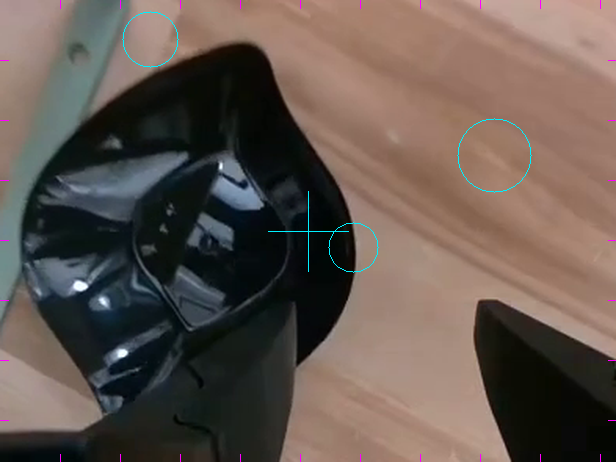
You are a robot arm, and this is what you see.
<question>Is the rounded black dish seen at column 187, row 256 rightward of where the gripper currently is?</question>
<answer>No.</answer>
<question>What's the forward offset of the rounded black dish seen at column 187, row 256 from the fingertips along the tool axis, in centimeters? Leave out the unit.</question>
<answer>4.3</answer>
